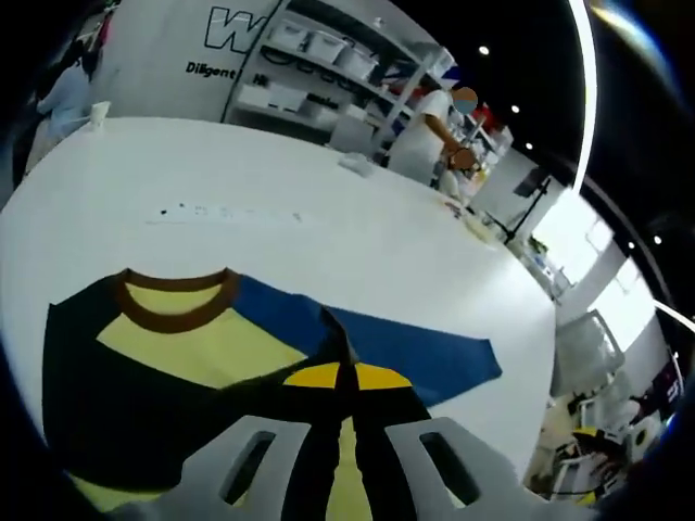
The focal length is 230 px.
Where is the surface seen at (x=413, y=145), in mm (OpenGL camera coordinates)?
(394, 728, -1310)

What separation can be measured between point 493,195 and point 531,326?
180.51 inches

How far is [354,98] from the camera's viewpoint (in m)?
2.271

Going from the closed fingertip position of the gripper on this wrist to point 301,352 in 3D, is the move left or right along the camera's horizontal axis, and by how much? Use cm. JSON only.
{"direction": "left", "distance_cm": 4.6}

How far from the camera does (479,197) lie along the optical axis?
4260mm

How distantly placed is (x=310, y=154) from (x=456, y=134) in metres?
3.104

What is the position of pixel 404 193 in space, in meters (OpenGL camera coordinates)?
(0.220, 0.275, -0.916)

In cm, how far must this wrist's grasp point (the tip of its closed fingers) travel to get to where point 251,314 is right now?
12.9

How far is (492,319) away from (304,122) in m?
2.000

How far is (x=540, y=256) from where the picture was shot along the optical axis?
2.658m

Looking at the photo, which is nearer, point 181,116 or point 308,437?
point 308,437

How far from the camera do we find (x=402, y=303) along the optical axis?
1.148 ft

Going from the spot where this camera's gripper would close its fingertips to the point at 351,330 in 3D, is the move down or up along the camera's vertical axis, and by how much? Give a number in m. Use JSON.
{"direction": "down", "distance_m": 0.031}

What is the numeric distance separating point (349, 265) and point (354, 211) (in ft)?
0.688

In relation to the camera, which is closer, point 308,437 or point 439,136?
point 308,437

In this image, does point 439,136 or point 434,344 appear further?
point 439,136

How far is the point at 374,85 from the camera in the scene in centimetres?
218.7

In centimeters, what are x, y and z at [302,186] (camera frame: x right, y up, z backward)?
(-11.3, 16.9, -50.2)

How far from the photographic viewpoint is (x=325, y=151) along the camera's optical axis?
0.864 metres

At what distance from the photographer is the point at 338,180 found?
644mm

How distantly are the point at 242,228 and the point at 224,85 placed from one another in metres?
2.292

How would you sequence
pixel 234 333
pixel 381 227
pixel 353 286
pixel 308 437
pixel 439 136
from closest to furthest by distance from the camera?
1. pixel 308 437
2. pixel 234 333
3. pixel 353 286
4. pixel 381 227
5. pixel 439 136

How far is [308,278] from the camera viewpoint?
0.965ft

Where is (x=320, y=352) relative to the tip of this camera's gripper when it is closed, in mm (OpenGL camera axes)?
(-27, -39, -85)

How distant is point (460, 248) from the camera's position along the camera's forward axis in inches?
29.56

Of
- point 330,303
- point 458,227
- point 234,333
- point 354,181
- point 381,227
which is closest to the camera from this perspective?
point 234,333

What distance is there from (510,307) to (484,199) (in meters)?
4.539
